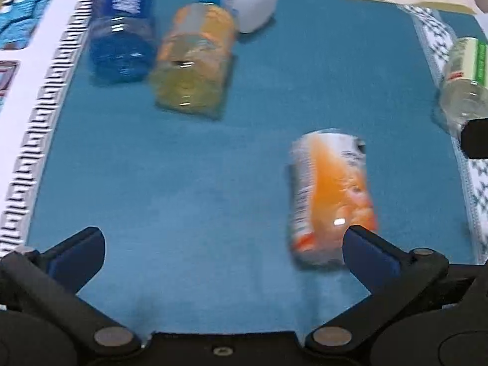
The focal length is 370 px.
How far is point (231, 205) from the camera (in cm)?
28.1
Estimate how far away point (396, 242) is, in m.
0.277
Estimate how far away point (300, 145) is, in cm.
26.3
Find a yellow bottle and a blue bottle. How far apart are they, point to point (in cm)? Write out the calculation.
Yellow bottle: pixel (193, 59), depth ~ 27.3 cm
Blue bottle: pixel (121, 35), depth ~ 28.1 cm
Gap in the image plane ~ 6.4 cm
Depth gap = 28.1 - 27.3 = 0.8 cm
Total distance = sqrt(gap in the image plane**2 + depth gap**2) = sqrt(6.4**2 + 0.8**2) = 6.4 cm
